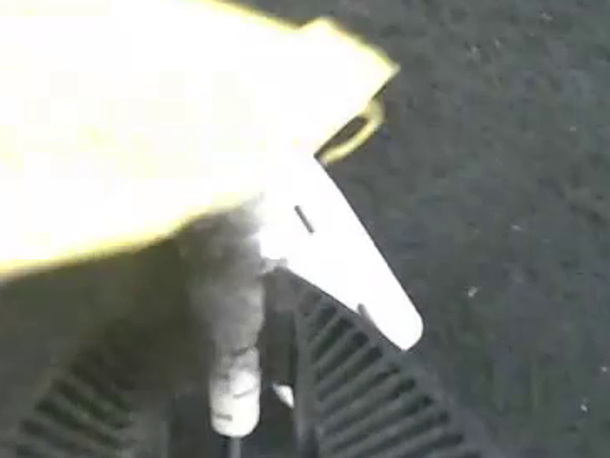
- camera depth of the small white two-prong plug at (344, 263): 14.8 centimeters.
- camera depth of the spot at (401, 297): 15.2 centimeters.
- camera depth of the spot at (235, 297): 12.2 centimeters.
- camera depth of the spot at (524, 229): 17.2 centimeters.
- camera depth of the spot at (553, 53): 17.4 centimeters.
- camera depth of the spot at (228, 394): 12.6 centimeters.
